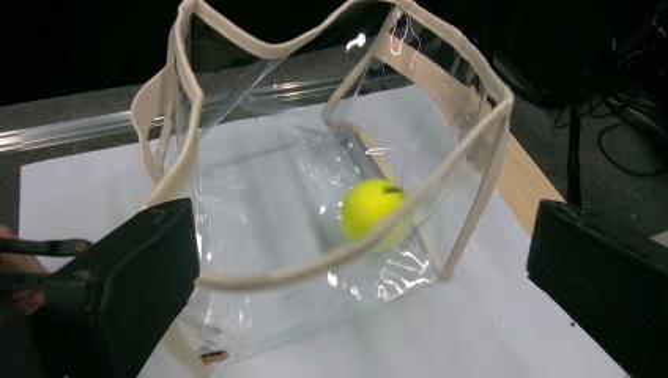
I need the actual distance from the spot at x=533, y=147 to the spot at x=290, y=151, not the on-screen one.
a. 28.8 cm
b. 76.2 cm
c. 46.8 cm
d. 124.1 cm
d
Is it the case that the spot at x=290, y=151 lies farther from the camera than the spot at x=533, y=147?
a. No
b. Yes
a
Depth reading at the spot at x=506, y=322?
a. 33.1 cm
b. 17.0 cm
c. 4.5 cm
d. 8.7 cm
a
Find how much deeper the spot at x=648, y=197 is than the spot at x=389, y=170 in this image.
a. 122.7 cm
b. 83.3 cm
b
